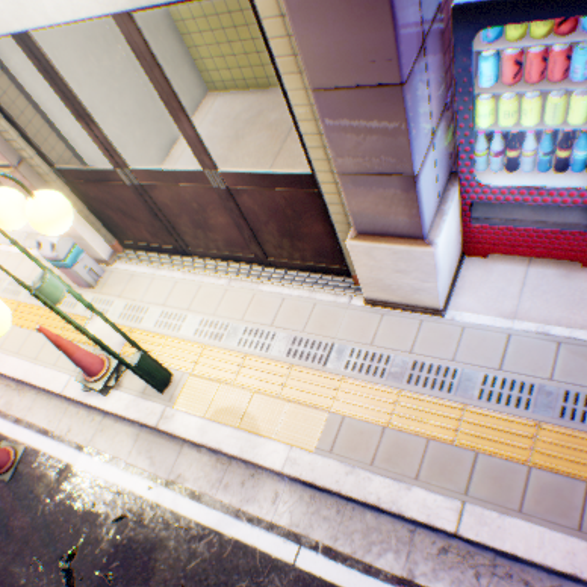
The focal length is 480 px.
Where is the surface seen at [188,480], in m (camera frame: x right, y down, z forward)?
(-0.96, 1.71, 4.18)

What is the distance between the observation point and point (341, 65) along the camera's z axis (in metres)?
2.71

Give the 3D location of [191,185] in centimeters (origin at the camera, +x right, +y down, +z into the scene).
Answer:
(-90, -91, 442)

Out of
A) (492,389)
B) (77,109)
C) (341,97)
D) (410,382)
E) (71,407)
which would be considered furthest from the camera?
(71,407)

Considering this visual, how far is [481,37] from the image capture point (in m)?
3.09

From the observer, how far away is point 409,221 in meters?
3.44

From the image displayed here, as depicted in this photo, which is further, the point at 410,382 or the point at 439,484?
the point at 410,382

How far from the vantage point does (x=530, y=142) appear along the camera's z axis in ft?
11.5

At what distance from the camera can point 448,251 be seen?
3908 millimetres

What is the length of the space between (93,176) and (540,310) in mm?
4236

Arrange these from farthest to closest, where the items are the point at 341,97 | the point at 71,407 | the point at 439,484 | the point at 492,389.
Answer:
the point at 71,407, the point at 492,389, the point at 439,484, the point at 341,97

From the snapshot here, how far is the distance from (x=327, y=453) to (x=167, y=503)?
1.60 m

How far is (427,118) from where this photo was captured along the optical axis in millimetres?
3094

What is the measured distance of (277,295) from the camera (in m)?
4.87

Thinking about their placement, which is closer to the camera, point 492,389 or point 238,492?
point 492,389

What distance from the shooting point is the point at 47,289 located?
3.42 meters

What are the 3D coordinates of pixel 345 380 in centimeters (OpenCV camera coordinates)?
(44, 76, 405)

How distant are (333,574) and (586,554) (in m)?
1.67

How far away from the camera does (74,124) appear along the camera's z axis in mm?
5655

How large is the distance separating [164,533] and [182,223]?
9.79ft

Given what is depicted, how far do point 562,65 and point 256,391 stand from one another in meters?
3.11

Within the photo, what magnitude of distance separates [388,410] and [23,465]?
3942mm

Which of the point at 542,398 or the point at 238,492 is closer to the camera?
the point at 542,398
